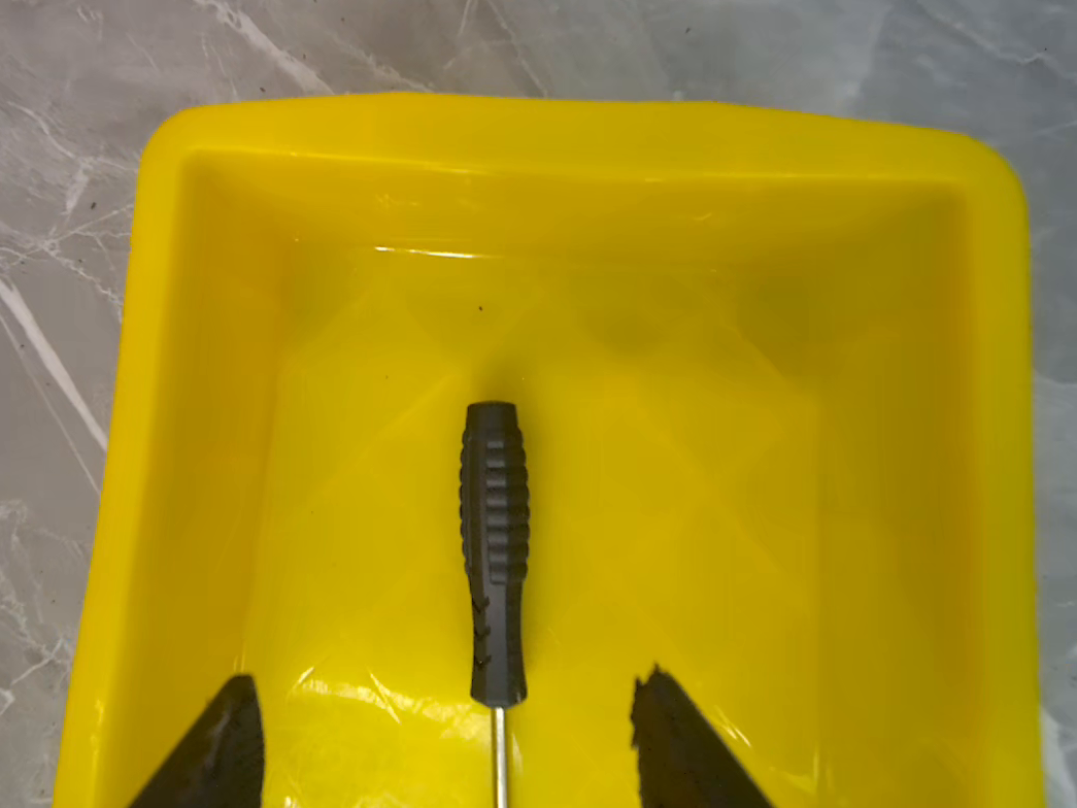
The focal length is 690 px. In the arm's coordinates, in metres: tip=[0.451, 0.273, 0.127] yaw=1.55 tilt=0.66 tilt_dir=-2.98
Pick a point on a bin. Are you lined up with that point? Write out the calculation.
Bin: at (553, 130)
Going straight down, the gripper lands at: (506, 599)
Offset right in the picture ≈ 0.014 m
Offset up in the picture ≈ 0.097 m
Picture right, in the arm's axes = (cos(yaw), sin(yaw)) = (cos(1.55), sin(1.55)) = (0.021, 1.000)
Picture up, in the arm's axes = (-sin(yaw), cos(yaw)) = (-1.000, 0.021)
Move = offset right × picture right + offset up × picture up = 0.014 × (0.021, 1.000) + 0.097 × (-1.000, 0.021) = (-0.097, 0.016) m
New position = tip + move = (0.451, 0.273) + (-0.097, 0.016) = (0.354, 0.289) m
Length of the move = √((-0.097)² + 0.016²) = 0.098 m
Lined up (within 0.02 m)? 0.098 ≥ 0.02, so no
